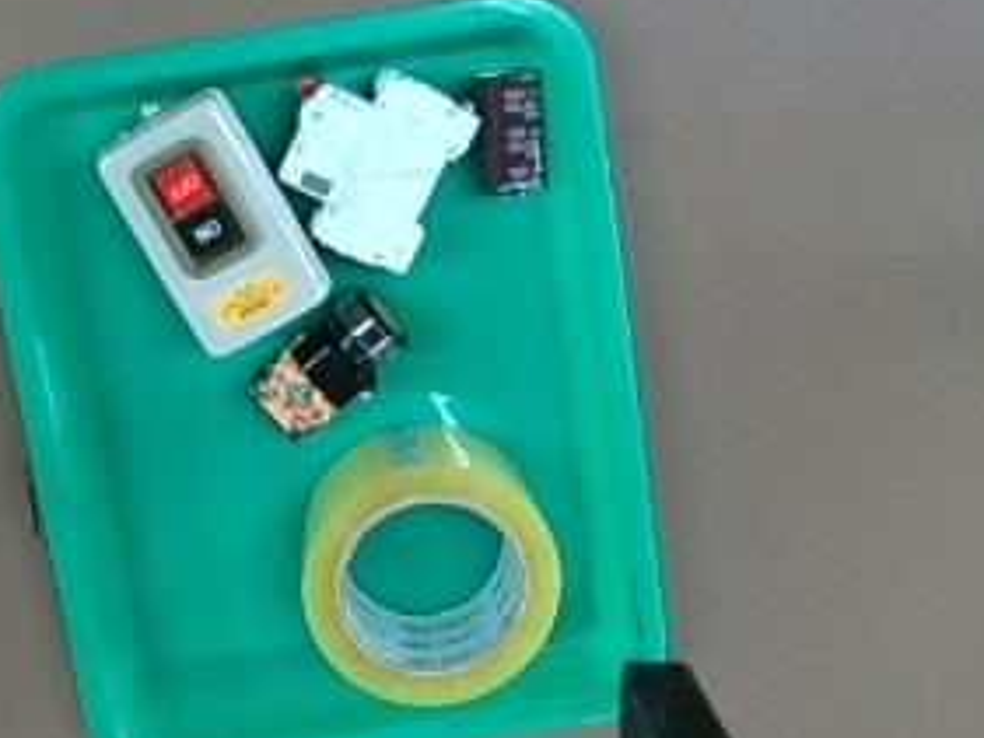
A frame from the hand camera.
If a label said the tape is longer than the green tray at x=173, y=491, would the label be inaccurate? yes
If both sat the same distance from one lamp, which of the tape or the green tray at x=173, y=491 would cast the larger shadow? the green tray
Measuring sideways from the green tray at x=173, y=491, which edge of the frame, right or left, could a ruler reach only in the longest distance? right
